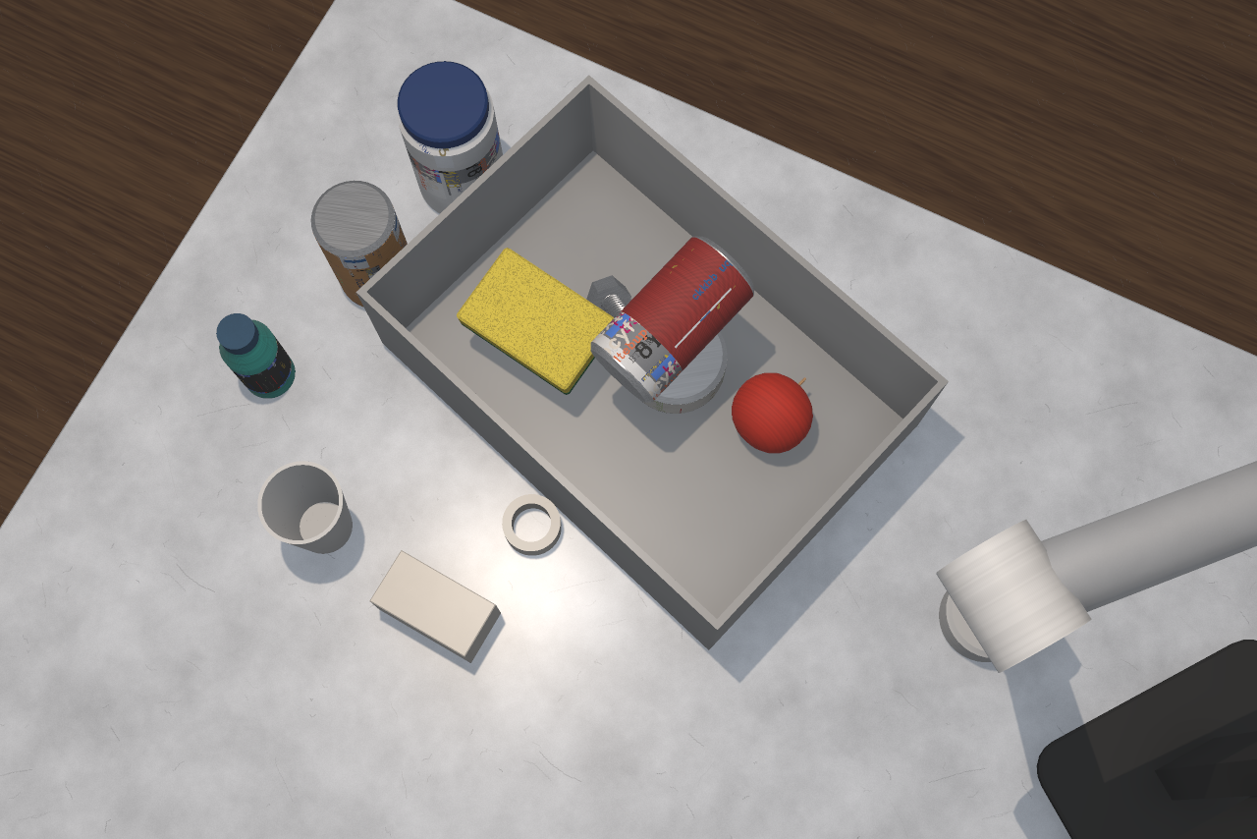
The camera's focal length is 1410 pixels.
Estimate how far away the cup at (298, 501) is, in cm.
107.2
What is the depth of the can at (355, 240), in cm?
109.7
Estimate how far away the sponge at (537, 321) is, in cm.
115.3
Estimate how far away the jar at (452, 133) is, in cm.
114.1
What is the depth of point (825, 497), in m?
1.165
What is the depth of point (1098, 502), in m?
1.166
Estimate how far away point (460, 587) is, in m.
1.101
